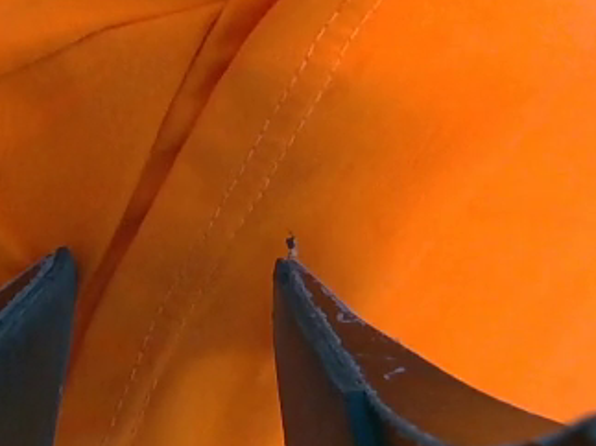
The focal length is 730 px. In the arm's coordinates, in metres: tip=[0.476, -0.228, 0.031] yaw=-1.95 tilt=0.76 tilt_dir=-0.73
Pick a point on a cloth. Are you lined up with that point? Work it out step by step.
Cloth: pixel (434, 11)
Where the gripper would land if it went straight down: (168, 269)
Offset right in the picture ≈ 0.052 m
Offset up in the picture ≈ 0.054 m
Picture right, in the arm's axes = (cos(yaw), sin(yaw)) = (cos(-1.95), sin(-1.95)) = (-0.370, -0.929)
Picture up, in the arm's axes = (-sin(yaw), cos(yaw)) = (0.929, -0.370)
Move = offset right × picture right + offset up × picture up = 0.052 × (-0.370, -0.929) + 0.054 × (0.929, -0.370) = (0.031, -0.068) m
Goal = tip + move = (0.476, -0.228) + (0.031, -0.068) = (0.507, -0.296) m
Distance to move = √(0.031² + (-0.068)²) = 0.075 m
Lined up (within 0.02 m)? 0.075 ≥ 0.02, so no
